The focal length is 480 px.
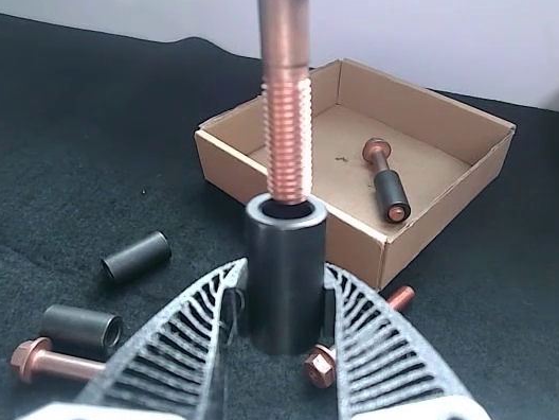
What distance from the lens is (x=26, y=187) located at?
34.9 centimetres

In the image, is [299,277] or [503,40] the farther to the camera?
[503,40]

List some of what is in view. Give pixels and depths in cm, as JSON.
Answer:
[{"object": "dark sleeve", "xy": [285, 237], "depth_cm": 10.5}, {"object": "cardboard box", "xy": [438, 213], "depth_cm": 28.5}]

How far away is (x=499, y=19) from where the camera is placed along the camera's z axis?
399 mm

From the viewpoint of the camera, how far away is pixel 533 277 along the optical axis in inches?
10.61

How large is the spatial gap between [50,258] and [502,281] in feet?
0.870

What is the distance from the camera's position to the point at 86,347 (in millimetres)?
243

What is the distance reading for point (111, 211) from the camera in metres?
0.326

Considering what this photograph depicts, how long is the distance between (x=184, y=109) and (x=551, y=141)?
31.2cm

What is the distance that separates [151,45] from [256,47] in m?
0.121

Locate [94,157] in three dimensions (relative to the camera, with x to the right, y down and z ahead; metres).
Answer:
(-0.140, -0.040, 0.375)

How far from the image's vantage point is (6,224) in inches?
12.59

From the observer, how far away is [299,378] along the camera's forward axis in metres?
0.229

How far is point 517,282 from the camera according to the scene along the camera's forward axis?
267 millimetres

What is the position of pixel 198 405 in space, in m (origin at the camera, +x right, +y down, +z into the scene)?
(-0.014, 0.034, 0.086)

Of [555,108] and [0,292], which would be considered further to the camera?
[555,108]

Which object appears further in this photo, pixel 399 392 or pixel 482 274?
pixel 482 274
